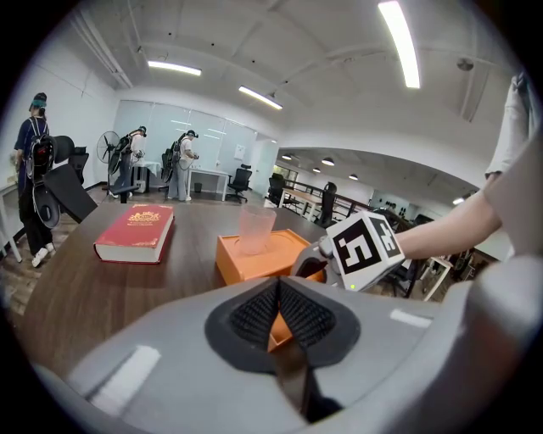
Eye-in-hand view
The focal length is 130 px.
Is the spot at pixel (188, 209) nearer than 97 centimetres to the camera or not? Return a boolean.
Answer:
true
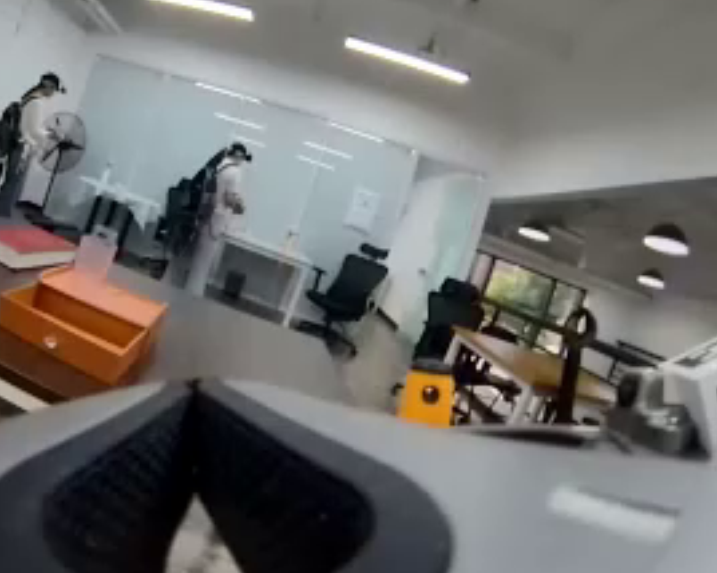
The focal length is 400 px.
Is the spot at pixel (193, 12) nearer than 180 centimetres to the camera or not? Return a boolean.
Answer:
false
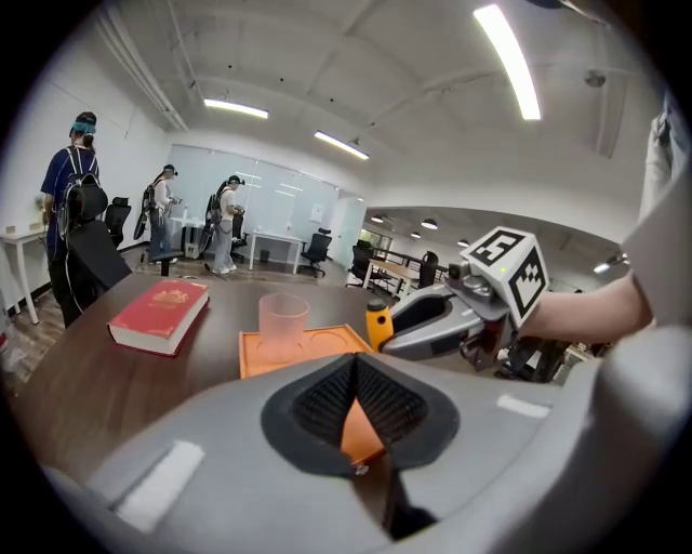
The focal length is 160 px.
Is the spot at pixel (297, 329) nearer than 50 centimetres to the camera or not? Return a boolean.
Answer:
true
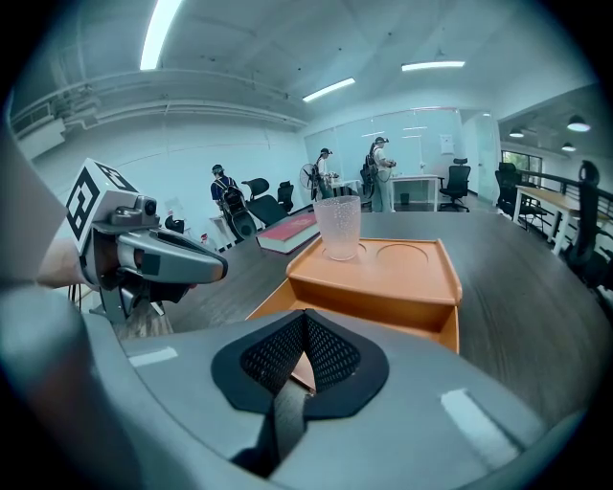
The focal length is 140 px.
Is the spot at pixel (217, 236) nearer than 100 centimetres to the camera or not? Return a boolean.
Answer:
false
